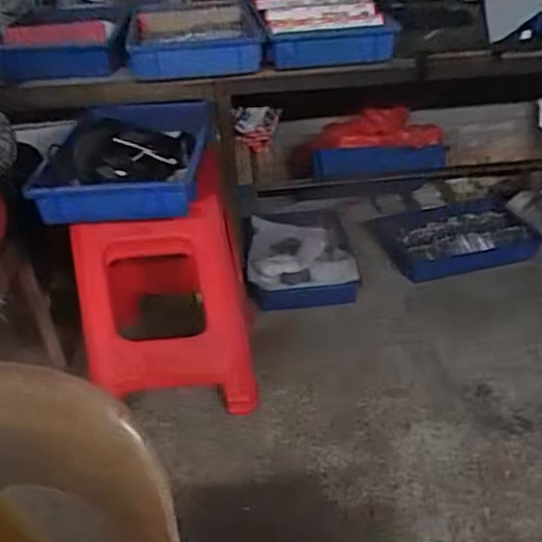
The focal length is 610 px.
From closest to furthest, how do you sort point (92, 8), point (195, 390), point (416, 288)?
point (195, 390)
point (92, 8)
point (416, 288)

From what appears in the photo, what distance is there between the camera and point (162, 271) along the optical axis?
149.6 cm

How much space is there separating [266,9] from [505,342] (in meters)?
0.931

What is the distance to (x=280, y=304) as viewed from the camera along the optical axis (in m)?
1.543

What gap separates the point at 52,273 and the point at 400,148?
99.3cm

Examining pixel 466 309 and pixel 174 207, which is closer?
pixel 174 207

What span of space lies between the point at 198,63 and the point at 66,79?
0.274 m

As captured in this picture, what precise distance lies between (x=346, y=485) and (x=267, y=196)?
103.9cm

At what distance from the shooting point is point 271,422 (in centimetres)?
127.4

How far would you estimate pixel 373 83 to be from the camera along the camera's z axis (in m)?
1.341

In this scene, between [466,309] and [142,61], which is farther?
[466,309]

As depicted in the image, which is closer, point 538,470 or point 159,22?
point 538,470

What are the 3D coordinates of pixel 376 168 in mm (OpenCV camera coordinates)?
(304, -294, 1765)

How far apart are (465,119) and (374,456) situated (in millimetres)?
1140

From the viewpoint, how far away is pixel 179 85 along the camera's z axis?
1.254m

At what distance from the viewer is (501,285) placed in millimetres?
1572

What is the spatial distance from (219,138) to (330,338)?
0.535 m

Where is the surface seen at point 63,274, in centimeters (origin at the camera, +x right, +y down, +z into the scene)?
(-54.5, 0.8, 159.7)

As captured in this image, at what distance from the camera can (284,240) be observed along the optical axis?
1.778 metres

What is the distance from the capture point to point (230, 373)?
1.259 m

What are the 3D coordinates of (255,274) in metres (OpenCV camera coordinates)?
(-0.038, 0.008, 1.552)

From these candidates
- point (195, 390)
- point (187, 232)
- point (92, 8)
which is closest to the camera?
point (187, 232)

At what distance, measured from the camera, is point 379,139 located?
1718 mm
